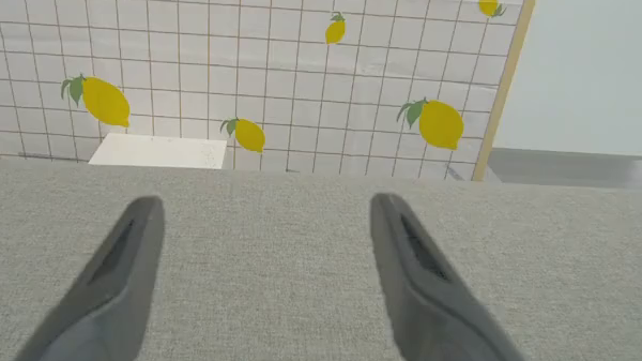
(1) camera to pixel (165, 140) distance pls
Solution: Approx. 0.881m.
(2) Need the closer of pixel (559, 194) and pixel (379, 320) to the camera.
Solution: Pixel (379, 320).
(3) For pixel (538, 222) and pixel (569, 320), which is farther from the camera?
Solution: Pixel (538, 222).
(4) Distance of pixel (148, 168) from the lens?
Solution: Approx. 0.412m.
